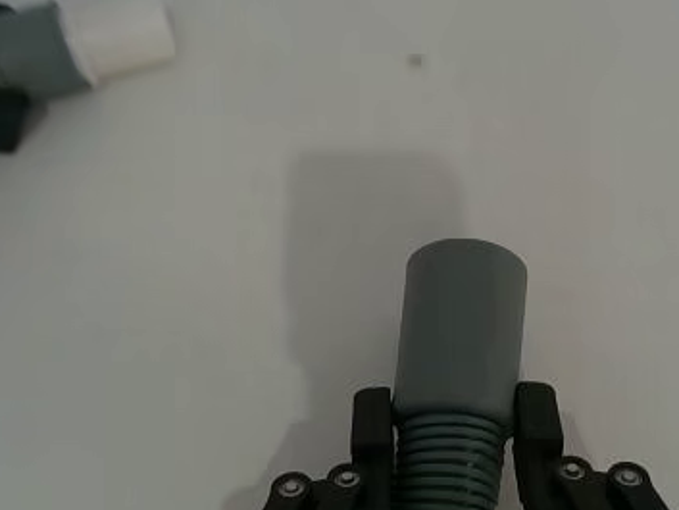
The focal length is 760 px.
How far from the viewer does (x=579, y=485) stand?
13.9 centimetres

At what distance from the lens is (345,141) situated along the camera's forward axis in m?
0.216

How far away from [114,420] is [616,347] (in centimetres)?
12.5

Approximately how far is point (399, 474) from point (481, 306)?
0.132 feet

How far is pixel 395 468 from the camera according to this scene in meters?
0.155

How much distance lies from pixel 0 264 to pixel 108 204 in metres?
0.032

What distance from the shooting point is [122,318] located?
0.196 meters

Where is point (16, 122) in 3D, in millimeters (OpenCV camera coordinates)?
(-85, -35, 216)

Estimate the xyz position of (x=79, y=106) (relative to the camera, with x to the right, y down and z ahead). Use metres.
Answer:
(-0.074, -0.042, 0.231)

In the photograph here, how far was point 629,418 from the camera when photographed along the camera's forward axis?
0.176 metres

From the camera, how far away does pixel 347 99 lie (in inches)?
8.75

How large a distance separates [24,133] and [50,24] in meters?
0.033

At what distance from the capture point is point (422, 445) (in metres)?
0.155

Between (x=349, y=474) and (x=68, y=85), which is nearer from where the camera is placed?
(x=349, y=474)

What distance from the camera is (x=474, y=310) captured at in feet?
0.535

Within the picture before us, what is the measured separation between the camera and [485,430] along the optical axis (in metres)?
0.154

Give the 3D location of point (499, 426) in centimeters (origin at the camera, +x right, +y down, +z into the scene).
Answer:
(3.4, 3.6, 15.6)

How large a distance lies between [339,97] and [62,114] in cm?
7.9

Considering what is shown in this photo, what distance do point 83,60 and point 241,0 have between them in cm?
5.1
